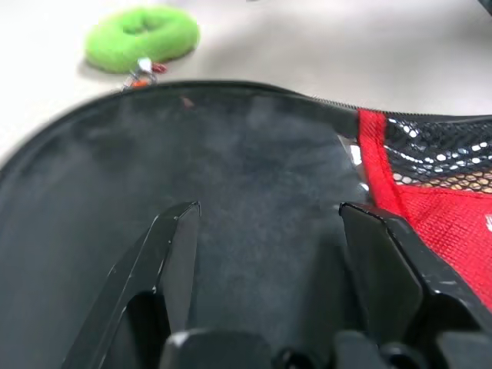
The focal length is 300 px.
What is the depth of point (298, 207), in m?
0.12
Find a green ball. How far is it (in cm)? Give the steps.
Location: (159, 34)
Endpoints: (85, 53), (196, 21)
Span in pixels = √((196 - 85)² + (53 - 21)²) = 116 px
Actual span ≈ 7.9 cm
Distance from the camera = focal length · actual span / span in pixels = 300 · 7.9 / 116 = 20.4 cm
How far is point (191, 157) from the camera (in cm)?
13.8
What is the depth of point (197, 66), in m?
0.20
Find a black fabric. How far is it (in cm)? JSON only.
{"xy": [258, 155], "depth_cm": 13.6}
